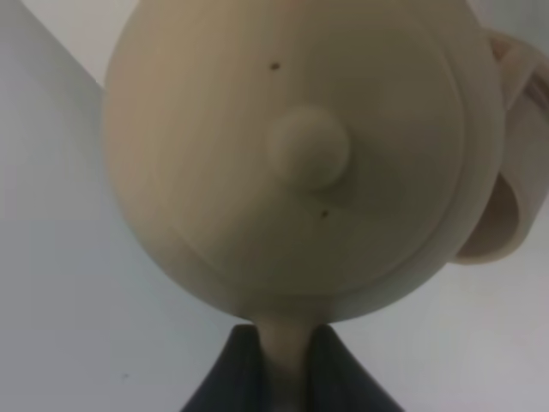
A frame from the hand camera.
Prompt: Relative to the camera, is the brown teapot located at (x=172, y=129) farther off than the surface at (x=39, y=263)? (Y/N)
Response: N

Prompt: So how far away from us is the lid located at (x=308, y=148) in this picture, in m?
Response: 0.088m

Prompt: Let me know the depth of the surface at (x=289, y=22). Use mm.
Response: 84mm

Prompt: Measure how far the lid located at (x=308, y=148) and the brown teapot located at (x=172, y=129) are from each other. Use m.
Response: 0.024m

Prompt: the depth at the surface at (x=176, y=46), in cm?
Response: 8.8cm

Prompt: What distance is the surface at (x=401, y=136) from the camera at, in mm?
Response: 90mm

